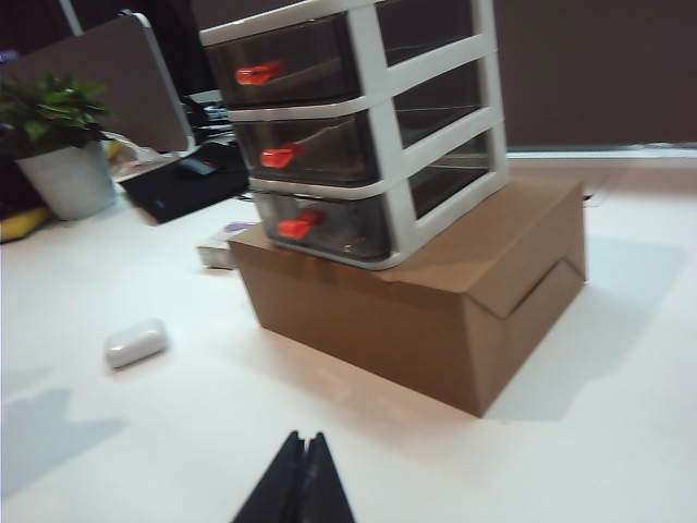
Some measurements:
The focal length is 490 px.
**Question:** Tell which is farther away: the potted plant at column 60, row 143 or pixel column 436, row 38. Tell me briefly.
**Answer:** The potted plant at column 60, row 143 sits farther back.

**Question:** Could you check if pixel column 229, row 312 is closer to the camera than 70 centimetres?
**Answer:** yep

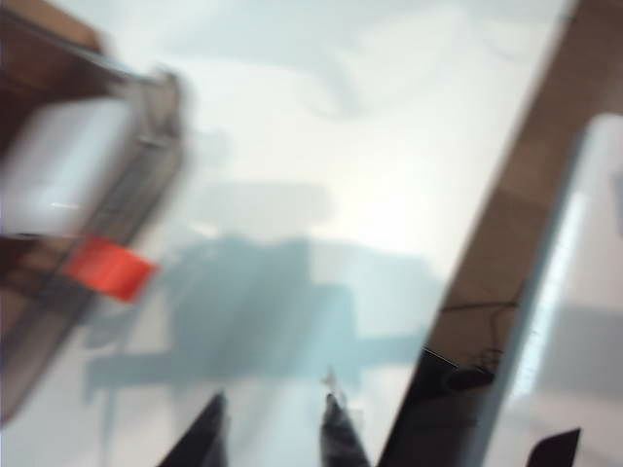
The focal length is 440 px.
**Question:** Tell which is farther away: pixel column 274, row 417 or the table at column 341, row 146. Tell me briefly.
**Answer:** The table at column 341, row 146 sits farther back.

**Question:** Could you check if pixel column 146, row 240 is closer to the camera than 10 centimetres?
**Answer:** nope

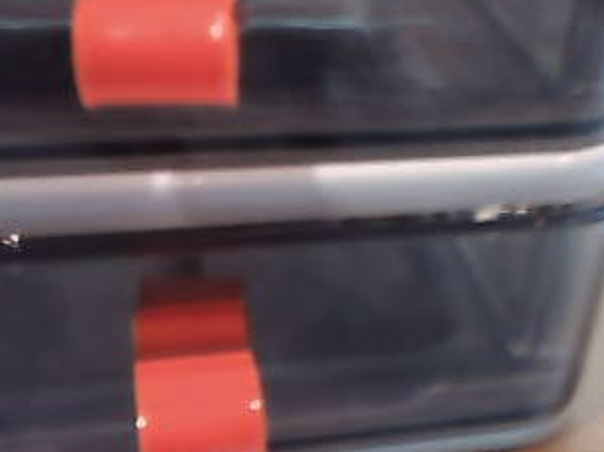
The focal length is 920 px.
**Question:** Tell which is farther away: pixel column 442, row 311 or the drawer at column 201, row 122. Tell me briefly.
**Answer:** Pixel column 442, row 311 sits farther back.

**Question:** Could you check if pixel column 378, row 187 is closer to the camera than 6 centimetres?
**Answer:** nope

